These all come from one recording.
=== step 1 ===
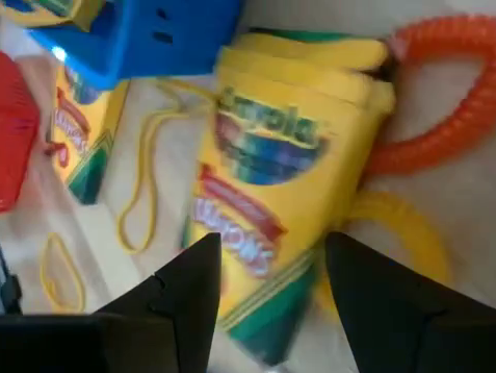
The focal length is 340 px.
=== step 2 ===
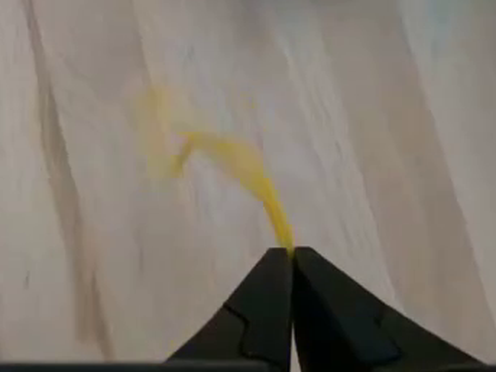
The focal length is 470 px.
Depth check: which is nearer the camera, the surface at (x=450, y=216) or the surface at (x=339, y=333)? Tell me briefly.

Closer: the surface at (x=339, y=333)

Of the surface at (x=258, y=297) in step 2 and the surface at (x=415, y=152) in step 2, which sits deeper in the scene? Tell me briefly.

The surface at (x=415, y=152) in step 2 sits farther back.

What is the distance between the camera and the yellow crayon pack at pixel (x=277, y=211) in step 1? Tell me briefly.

The depth is 11.2 centimeters.

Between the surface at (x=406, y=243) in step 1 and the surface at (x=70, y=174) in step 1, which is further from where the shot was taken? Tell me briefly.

I'd go with the surface at (x=70, y=174) in step 1.

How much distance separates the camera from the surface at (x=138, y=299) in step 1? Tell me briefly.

6.2 centimeters from the camera.

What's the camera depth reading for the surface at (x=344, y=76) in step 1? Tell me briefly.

Depth: 9.4 centimeters.

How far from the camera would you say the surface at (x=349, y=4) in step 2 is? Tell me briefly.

That's 25.1 centimeters.

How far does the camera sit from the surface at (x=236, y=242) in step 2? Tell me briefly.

It's roughly 22.8 centimeters from the lens.

